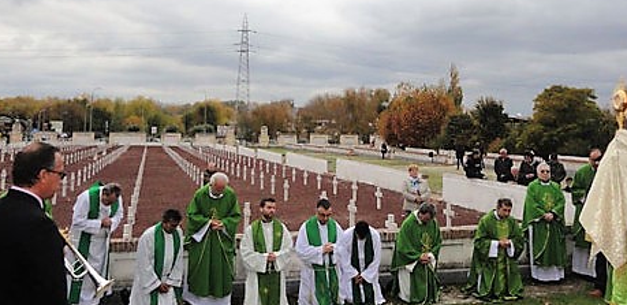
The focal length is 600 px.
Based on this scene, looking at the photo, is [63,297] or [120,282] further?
[120,282]

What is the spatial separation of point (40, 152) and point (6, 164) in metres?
36.0

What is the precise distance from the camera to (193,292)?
7975 mm

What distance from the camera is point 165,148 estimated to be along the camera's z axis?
70015 mm

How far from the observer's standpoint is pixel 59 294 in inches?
124

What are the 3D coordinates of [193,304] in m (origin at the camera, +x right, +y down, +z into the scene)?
(-1.58, 2.01, 7.99)

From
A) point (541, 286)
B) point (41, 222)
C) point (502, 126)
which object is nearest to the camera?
point (41, 222)

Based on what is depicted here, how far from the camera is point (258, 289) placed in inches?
306

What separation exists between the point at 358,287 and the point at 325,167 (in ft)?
75.9

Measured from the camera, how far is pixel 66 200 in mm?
19767

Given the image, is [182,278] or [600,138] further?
[600,138]

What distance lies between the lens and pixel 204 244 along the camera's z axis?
812 cm

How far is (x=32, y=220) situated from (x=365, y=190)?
20.8m

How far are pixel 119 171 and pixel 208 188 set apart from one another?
25.6m

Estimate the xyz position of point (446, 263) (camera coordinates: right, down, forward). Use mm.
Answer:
(2116, 1765, 9464)

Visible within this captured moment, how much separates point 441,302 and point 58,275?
616 cm

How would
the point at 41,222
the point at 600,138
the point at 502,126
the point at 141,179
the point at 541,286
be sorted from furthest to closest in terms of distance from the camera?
1. the point at 502,126
2. the point at 600,138
3. the point at 141,179
4. the point at 541,286
5. the point at 41,222

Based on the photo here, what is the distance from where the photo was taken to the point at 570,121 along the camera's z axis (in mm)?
35868

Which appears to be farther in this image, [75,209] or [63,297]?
[75,209]

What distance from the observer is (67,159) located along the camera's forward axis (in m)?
40.2

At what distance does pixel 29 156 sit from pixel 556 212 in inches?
329

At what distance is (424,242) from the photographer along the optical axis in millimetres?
8448

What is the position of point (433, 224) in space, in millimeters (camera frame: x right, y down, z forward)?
(1718, 1034, 8484)
